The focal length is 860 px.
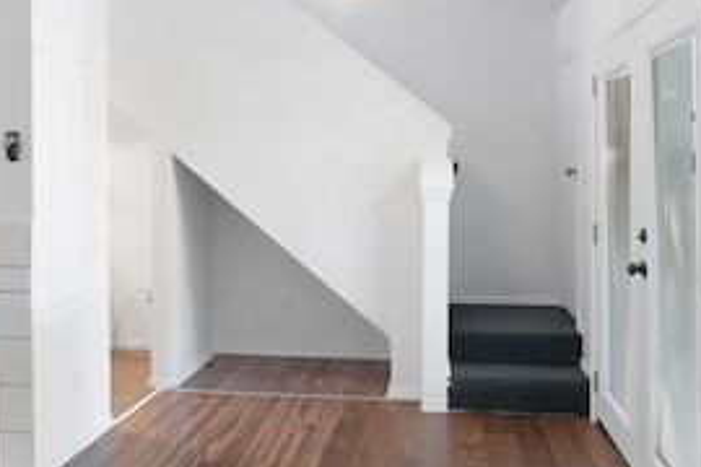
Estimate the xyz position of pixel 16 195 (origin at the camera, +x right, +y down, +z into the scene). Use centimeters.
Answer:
(-149, -17, 370)

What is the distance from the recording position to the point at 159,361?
548cm

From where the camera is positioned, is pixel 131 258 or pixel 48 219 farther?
pixel 131 258

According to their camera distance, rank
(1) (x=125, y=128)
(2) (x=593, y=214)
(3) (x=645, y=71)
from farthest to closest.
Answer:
(1) (x=125, y=128), (2) (x=593, y=214), (3) (x=645, y=71)

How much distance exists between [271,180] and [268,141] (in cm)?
25

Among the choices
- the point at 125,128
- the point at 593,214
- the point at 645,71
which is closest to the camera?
the point at 645,71

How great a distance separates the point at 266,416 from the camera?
489cm

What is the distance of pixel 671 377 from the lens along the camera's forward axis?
3.53 meters

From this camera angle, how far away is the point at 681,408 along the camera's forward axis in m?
3.42

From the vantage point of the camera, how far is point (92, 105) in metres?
4.31

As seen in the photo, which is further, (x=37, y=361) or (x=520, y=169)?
(x=520, y=169)

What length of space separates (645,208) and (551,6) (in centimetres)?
320

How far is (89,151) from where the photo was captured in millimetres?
4309

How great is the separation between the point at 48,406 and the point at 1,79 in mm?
1495

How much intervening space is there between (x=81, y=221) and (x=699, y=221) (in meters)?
2.81

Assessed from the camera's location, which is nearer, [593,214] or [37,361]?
[37,361]

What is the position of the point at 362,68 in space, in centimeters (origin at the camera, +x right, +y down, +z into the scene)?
(6, -104, 536)

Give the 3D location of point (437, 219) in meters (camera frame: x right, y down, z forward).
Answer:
(0.49, -0.09, 5.08)

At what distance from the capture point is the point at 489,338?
5.38m

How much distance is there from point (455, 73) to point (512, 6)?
2.15 ft

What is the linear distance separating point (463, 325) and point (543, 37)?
94.8 inches

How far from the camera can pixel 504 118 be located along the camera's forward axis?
6.66 metres

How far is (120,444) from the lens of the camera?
4.33 m
